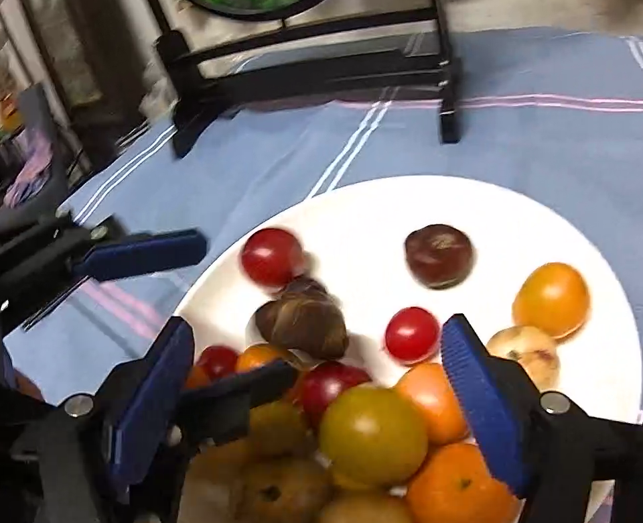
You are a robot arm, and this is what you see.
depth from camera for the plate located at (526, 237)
21.7 centimeters
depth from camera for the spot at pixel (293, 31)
39.3 centimeters
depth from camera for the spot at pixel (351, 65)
40.6 centimeters
